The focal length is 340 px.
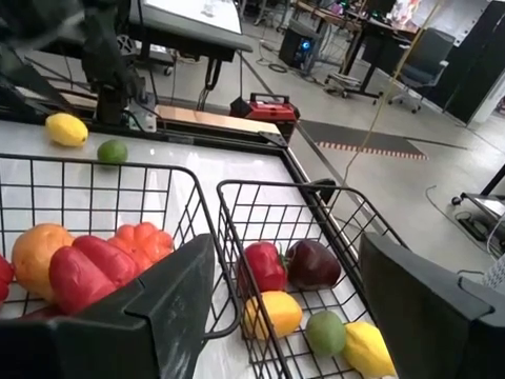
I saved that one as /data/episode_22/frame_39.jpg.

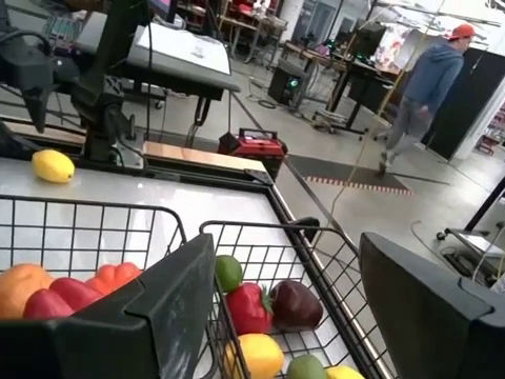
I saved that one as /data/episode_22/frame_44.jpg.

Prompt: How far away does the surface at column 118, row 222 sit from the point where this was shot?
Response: 57.4 cm

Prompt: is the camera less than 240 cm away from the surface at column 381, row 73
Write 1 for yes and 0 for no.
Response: 0

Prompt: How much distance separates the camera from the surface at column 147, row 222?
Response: 60.0 cm

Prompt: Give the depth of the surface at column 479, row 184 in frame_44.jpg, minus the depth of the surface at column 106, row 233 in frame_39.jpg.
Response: 476.0 cm

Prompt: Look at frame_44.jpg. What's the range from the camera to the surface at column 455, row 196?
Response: 452.3 cm

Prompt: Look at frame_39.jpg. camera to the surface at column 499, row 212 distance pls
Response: 290.5 cm

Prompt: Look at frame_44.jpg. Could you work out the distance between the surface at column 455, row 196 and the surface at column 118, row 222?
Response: 493.3 cm

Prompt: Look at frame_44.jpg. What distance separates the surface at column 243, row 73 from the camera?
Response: 605.2 cm

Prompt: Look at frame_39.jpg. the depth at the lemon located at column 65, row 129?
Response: 58.0 cm

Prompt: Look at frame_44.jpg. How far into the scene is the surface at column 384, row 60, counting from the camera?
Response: 533.5 cm

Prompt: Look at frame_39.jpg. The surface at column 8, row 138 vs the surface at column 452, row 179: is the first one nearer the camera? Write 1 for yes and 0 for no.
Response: 1

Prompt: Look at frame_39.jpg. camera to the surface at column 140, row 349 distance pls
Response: 5.5 cm

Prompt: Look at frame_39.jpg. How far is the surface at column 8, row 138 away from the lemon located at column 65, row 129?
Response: 9.9 cm

